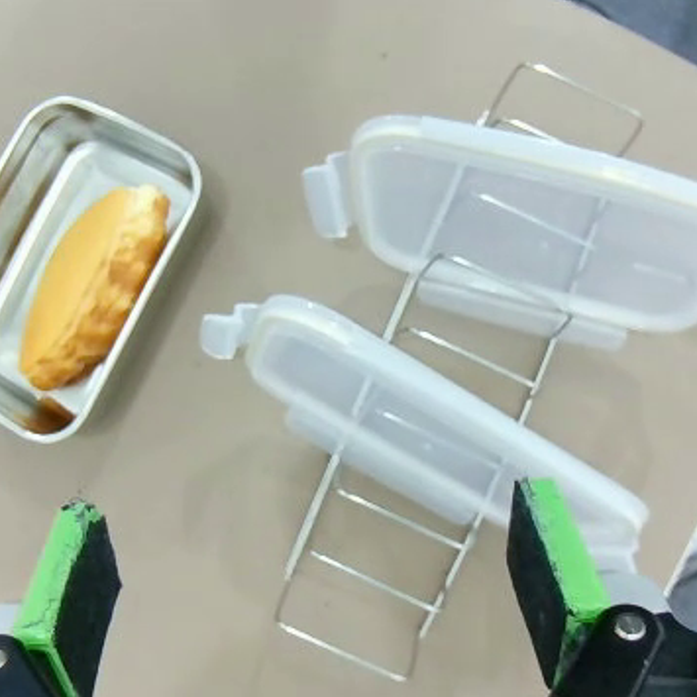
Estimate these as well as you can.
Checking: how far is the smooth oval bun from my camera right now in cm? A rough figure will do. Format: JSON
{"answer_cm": 40}
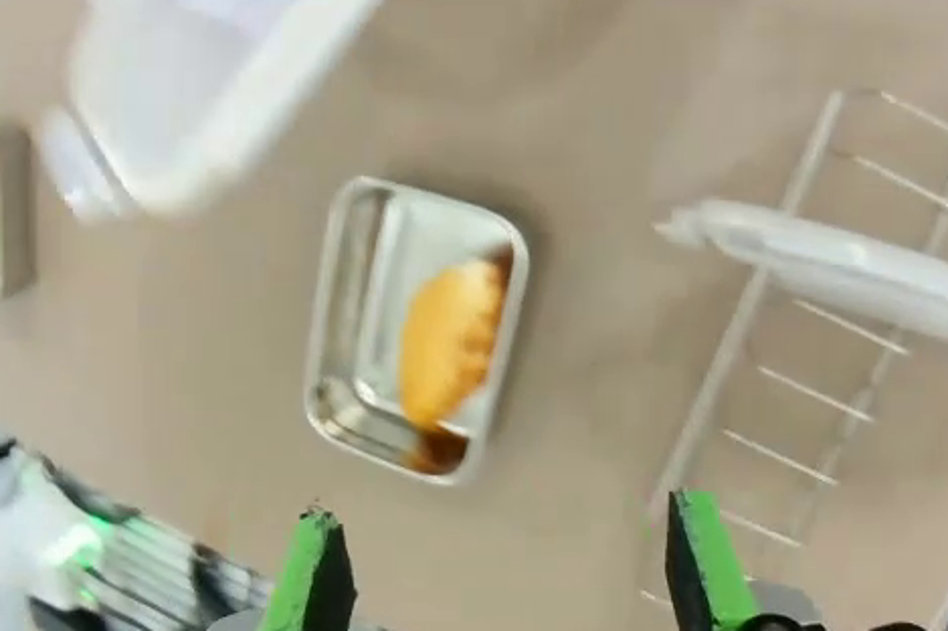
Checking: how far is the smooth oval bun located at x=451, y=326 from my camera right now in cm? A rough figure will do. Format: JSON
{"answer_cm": 45}
